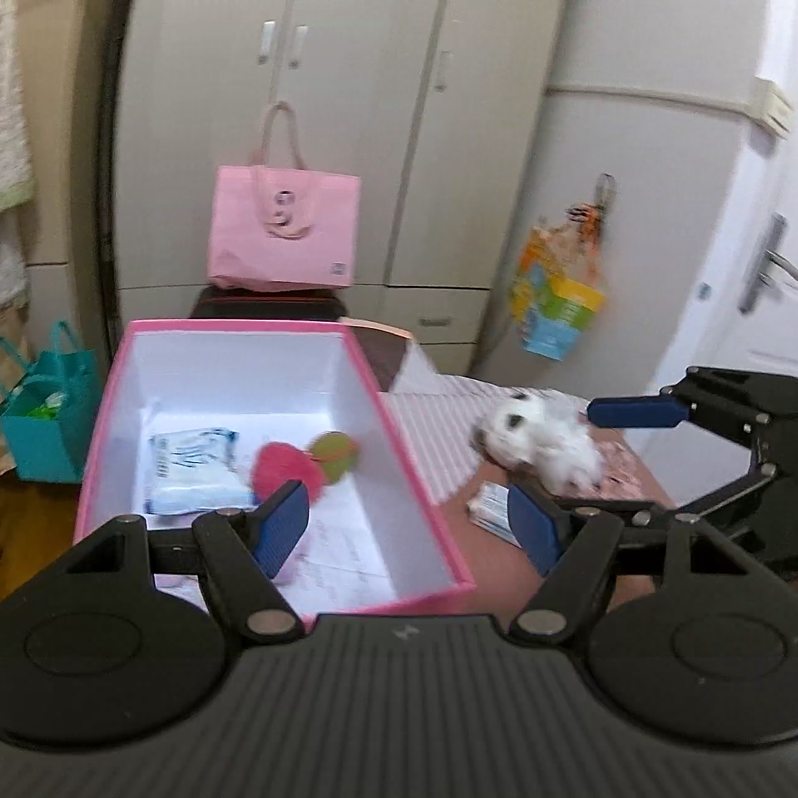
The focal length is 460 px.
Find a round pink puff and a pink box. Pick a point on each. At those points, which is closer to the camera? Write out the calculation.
Round pink puff: pixel (280, 464), depth ≈ 36.4 cm
Pink box: pixel (266, 380), depth ≈ 44.1 cm
Compare the depths: 36.4 < 44.1
Answer: round pink puff
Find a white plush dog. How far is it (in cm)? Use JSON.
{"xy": [540, 433], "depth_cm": 44.1}
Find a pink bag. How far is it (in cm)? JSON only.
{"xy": [283, 230], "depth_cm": 93.3}
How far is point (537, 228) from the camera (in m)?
1.061
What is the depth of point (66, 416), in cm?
80.2
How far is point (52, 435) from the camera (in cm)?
76.2
